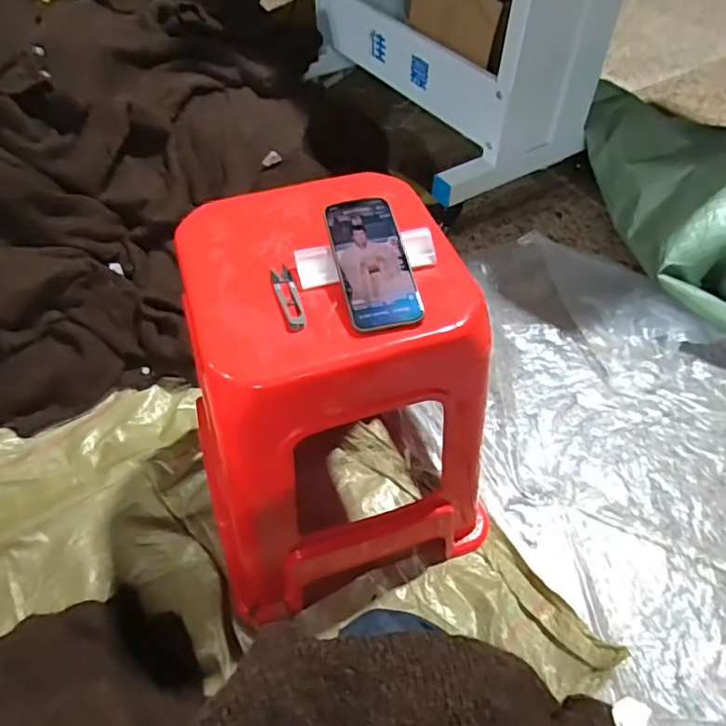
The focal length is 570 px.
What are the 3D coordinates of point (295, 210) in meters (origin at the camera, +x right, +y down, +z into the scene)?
(-0.084, -0.190, 0.709)

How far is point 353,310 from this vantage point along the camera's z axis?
570 millimetres

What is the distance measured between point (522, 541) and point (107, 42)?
4.210 ft

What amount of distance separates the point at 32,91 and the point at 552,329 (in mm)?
1130

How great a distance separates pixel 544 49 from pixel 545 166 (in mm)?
345

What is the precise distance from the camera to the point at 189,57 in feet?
4.073

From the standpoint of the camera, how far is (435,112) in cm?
148.0

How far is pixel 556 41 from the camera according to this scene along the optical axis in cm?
123.1

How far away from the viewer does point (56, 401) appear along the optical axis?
42.20 inches

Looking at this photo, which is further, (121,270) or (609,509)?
(121,270)

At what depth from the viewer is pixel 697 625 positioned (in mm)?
876

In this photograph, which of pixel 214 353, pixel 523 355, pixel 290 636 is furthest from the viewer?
pixel 523 355

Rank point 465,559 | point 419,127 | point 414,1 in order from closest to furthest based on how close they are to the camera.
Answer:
1. point 465,559
2. point 414,1
3. point 419,127

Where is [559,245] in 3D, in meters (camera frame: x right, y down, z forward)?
(0.495, -0.296, 1.426)

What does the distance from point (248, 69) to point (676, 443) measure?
3.922 ft

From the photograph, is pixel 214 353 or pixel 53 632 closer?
pixel 214 353

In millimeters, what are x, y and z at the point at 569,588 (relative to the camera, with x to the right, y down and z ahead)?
(330, 361, 906)

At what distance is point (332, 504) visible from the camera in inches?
41.89

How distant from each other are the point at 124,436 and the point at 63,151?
55.5 centimetres

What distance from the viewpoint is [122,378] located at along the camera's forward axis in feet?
3.678

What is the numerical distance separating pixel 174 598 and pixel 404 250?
2.156 feet

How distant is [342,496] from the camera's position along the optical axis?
3.204 ft

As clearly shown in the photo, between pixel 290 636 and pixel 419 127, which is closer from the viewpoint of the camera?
pixel 290 636
